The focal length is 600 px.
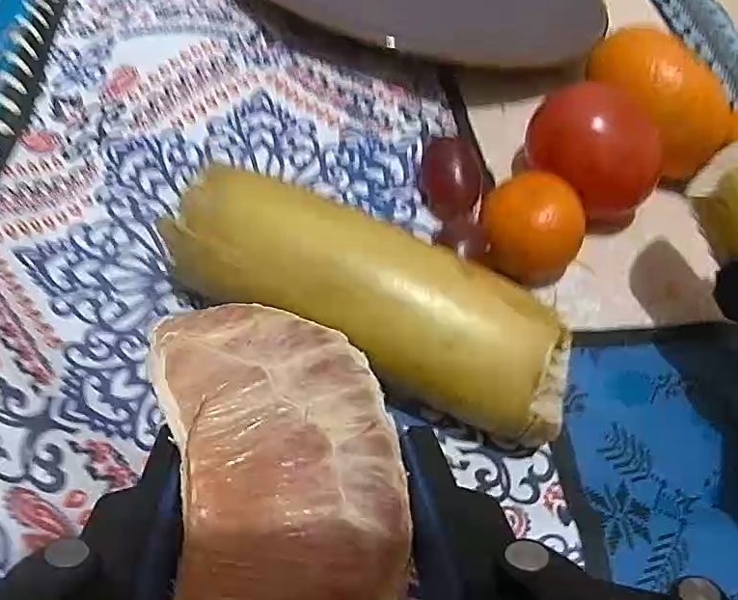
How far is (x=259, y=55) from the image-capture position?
0.215 m

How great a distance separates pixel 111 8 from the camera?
21.6 cm

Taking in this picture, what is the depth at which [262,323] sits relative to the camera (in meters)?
0.118

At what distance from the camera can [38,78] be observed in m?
0.192

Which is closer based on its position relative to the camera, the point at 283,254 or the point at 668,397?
the point at 283,254

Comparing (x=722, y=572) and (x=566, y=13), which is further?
(x=566, y=13)

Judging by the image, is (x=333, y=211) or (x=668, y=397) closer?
(x=333, y=211)

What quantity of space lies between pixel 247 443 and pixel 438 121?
15.9cm

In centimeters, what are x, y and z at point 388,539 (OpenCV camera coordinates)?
(0.4, 3.8, 9.0)

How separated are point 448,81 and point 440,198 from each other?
7.4 centimetres

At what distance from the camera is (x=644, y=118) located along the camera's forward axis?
0.614ft

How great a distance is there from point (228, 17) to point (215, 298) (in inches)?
5.35

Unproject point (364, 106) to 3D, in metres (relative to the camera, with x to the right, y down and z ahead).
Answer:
(-0.001, -0.070, 0.209)

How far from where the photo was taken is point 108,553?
75 mm

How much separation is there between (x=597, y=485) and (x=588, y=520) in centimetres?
1.1

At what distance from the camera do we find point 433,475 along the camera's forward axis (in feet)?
0.328

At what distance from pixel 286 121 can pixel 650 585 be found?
18.4 centimetres

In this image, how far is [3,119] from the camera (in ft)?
0.587

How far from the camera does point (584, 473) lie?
0.488 ft

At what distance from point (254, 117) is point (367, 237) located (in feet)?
0.277

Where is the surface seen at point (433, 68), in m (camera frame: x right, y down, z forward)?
(0.029, -0.096, 0.234)

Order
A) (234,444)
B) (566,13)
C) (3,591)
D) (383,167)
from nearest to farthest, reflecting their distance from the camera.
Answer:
1. (3,591)
2. (234,444)
3. (383,167)
4. (566,13)

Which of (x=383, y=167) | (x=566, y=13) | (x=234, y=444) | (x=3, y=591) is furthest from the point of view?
(x=566, y=13)
